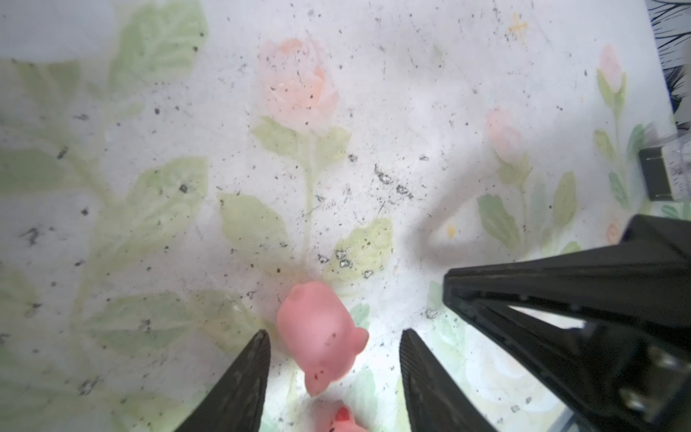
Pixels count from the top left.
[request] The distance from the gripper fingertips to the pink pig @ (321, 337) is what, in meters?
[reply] 0.009m
